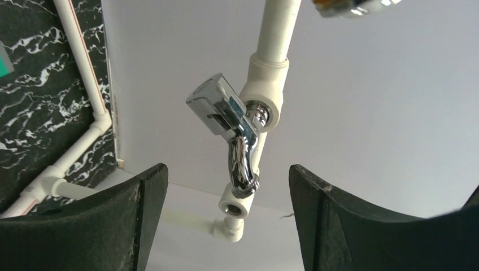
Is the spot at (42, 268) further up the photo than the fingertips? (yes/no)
No.
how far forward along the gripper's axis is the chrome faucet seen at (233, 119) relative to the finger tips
2.3 centimetres.
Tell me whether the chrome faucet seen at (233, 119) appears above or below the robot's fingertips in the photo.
Above.
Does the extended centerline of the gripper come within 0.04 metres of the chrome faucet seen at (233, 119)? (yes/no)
Yes.
